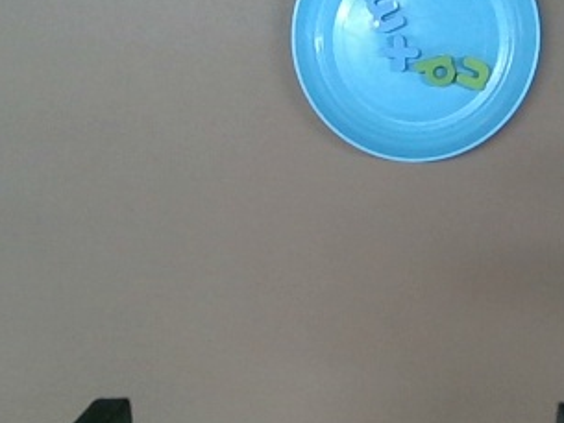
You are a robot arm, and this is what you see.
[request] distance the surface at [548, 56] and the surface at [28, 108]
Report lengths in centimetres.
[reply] roughly 44.9 cm
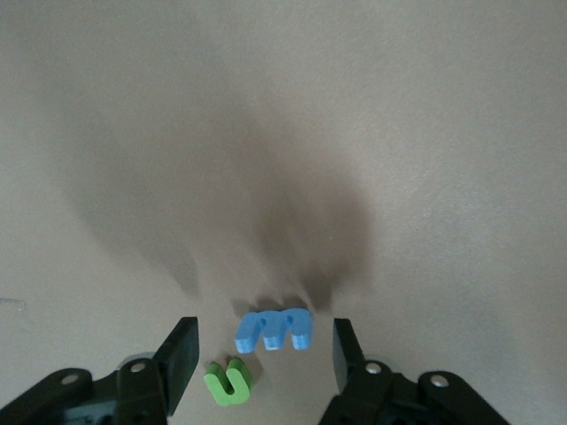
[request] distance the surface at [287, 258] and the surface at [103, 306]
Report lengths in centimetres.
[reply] roughly 11.2 cm
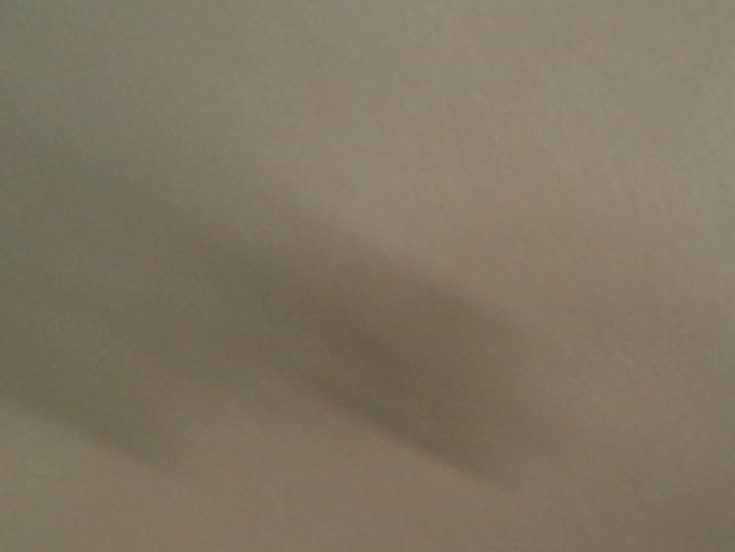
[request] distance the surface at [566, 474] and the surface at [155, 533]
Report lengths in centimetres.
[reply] roughly 11.4 cm
